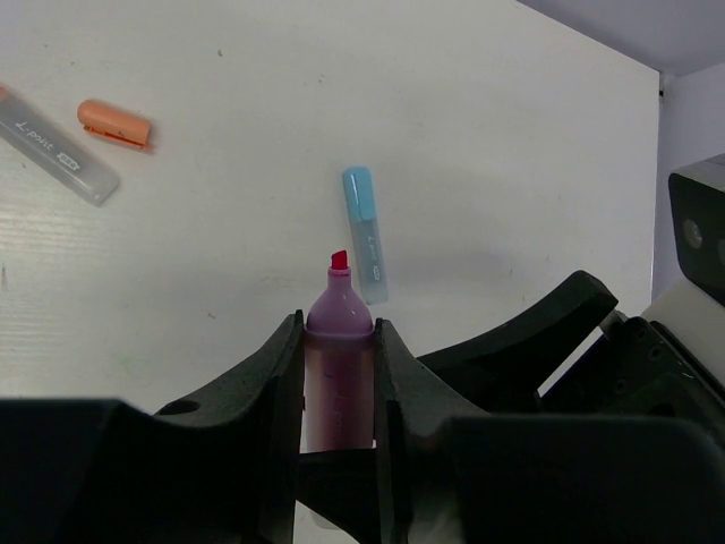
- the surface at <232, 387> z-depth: 8.7 cm
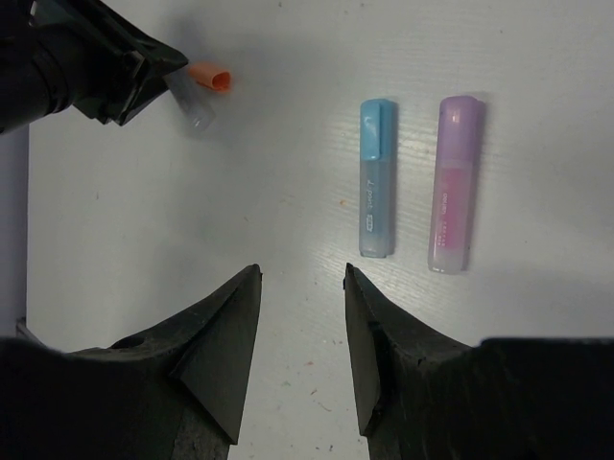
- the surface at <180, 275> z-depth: 43.3 cm
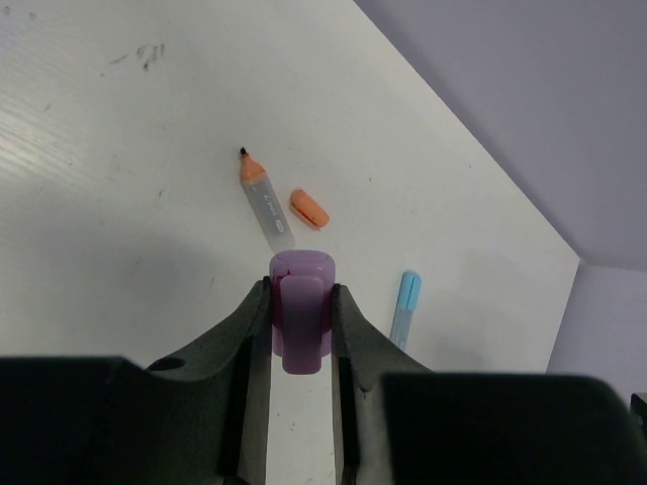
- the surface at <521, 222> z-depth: 64.9 cm
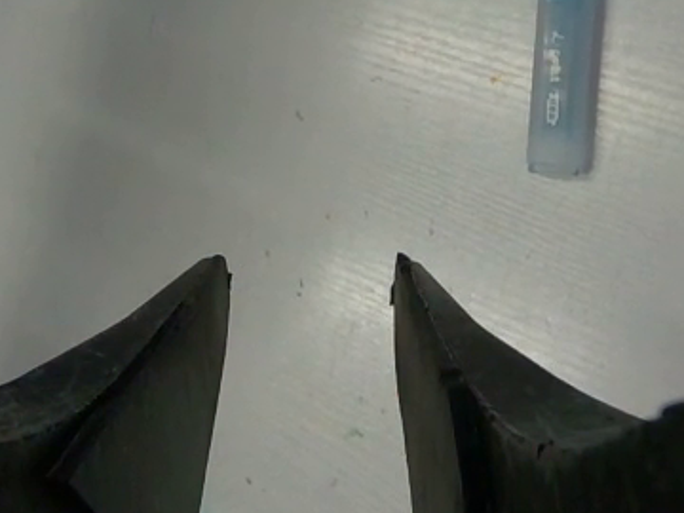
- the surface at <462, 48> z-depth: 33.5 cm
